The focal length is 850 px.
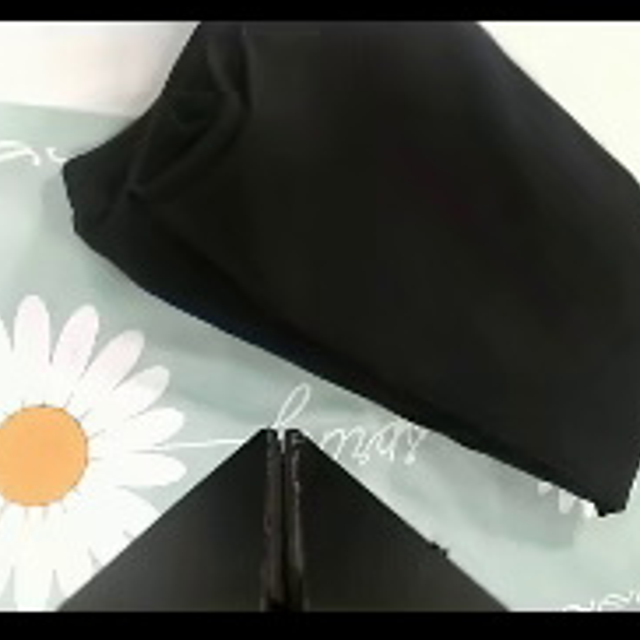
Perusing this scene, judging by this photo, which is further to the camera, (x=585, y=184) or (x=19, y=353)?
(x=585, y=184)

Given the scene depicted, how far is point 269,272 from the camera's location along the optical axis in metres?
0.355

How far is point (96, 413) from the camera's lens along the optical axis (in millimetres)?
327

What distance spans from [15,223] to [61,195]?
0.021m

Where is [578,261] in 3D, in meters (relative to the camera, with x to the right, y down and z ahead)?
(0.133, -0.030, 0.439)

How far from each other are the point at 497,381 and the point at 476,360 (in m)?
0.016

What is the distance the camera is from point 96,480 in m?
0.327

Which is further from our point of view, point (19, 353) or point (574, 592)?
point (574, 592)

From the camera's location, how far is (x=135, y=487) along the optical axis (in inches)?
13.20

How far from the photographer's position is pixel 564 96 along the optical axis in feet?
1.548

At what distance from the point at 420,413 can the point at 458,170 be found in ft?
0.385

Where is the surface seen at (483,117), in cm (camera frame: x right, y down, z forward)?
(7.9, -9.8, 41.2)

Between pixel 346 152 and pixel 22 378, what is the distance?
0.168m

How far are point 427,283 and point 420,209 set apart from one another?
0.035 metres

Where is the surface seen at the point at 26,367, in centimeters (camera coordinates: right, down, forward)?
(-11.0, 1.8, 31.2)

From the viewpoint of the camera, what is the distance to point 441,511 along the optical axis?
42.3 centimetres

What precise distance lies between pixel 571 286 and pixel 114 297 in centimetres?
23.5

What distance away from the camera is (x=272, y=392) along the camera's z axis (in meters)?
0.371

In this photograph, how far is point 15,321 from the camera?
12.22 inches

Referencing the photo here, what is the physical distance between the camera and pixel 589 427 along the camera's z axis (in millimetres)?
442
